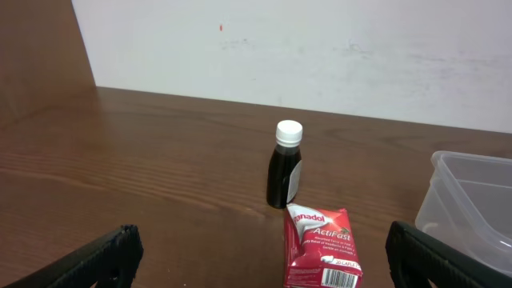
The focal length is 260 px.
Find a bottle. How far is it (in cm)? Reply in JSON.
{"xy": [285, 165], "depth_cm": 31.0}
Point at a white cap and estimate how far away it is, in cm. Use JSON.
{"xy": [289, 132], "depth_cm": 29.2}
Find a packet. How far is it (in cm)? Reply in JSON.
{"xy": [321, 254], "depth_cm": 23.9}
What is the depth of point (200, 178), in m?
0.39
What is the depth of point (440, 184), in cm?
26.9
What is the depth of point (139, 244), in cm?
9.7
